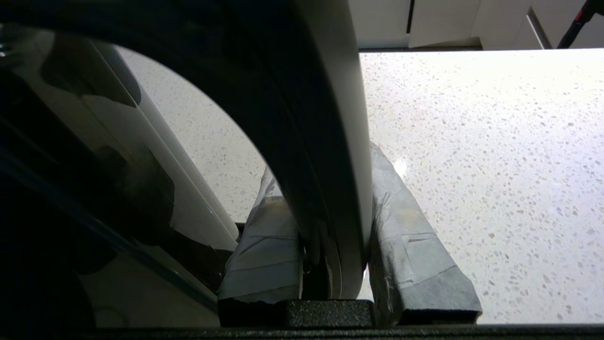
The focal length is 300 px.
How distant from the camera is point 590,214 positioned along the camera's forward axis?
0.757 feet

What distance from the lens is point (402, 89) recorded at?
0.346 meters

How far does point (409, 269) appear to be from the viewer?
70 mm

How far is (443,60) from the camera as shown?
0.363 metres

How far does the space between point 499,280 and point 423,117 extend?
169 millimetres

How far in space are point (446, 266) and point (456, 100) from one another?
29.8cm

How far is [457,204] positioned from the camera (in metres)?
0.254

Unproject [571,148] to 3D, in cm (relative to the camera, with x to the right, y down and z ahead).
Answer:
(23.9, -2.0, 26.6)

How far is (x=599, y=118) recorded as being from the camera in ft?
0.914

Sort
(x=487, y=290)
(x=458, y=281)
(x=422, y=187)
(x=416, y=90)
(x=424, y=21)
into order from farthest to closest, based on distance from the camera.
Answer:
(x=424, y=21)
(x=416, y=90)
(x=422, y=187)
(x=487, y=290)
(x=458, y=281)

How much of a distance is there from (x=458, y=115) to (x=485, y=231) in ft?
0.421

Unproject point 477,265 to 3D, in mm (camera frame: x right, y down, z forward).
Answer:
(130, 70, 224)

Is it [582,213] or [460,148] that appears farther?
[460,148]

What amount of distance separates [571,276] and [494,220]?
5.8cm

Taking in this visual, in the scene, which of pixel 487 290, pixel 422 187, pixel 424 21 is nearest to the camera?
pixel 487 290

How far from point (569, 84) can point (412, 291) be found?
368 mm

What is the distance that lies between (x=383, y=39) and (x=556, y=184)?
4.856 feet

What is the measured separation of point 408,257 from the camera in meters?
0.073

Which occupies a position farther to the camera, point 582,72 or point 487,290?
point 582,72

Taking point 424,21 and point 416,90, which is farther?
point 424,21

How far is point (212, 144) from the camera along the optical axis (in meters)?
0.340

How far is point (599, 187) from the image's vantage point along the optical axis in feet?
0.793

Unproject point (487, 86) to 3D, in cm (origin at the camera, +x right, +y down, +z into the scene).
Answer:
(20.0, -9.2, 32.6)
